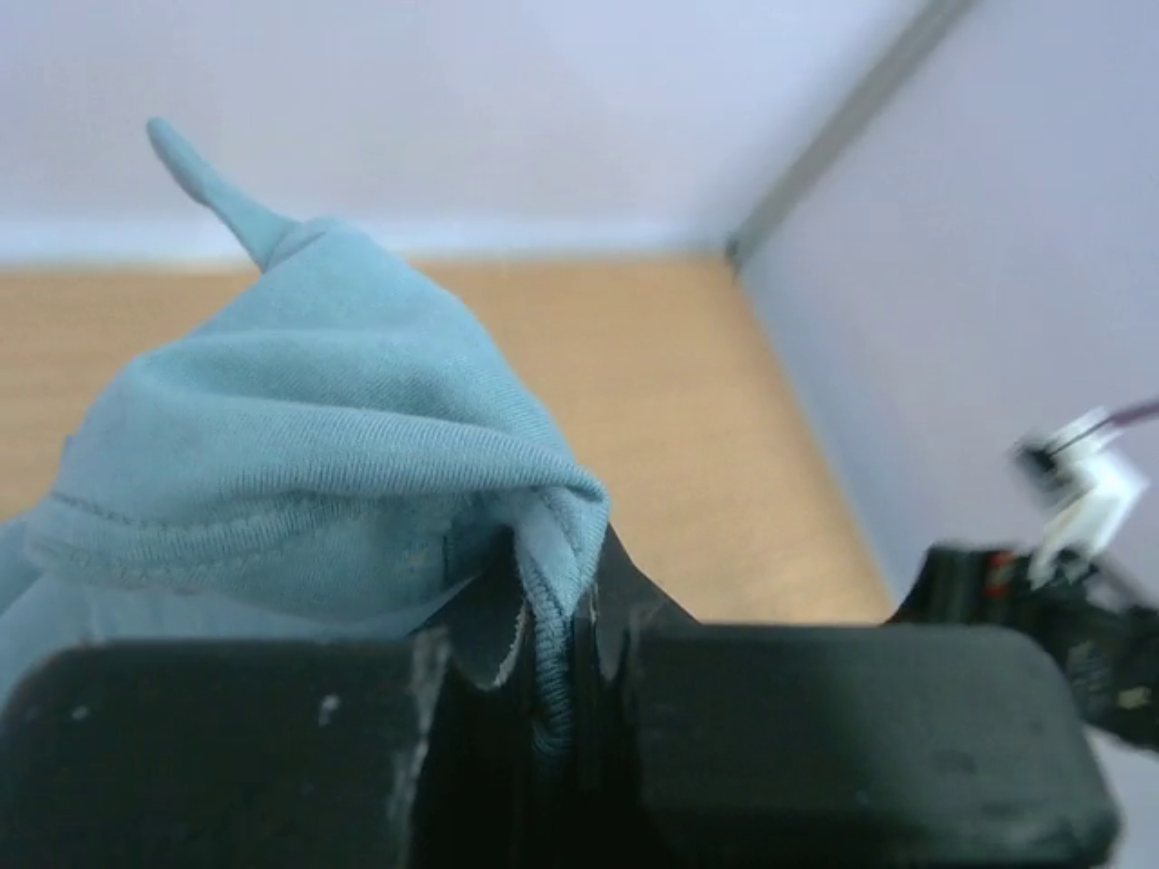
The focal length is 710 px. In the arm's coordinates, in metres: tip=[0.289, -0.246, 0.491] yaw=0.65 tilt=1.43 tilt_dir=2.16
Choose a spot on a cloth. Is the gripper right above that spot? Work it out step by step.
Cloth: at (319, 460)
Spot straight below the gripper: (333, 770)
Offset right in the image ~ -0.050 m
Offset up in the image ~ -0.011 m, ignoring height (the point only appears above the landing spot because of the viewpoint)
Image right, in the arm's axes = (cos(yaw), sin(yaw)) = (cos(0.65), sin(0.65)) = (0.796, 0.605)
Image up, in the arm's axes = (-sin(yaw), cos(yaw)) = (-0.605, 0.796)
Move = offset right * image right + offset up * image up = -0.050 * (0.796, 0.605) + (-0.011) * (-0.605, 0.796) = (-0.033, -0.039) m
Target = tip + move = (0.289, -0.246) + (-0.033, -0.039) = (0.256, -0.285) m
Length of the move = sqrt((-0.033)**2 + (-0.039)**2) = 0.051 m
Lined up (within 0.02 m)? 0.051 >= 0.02, so no
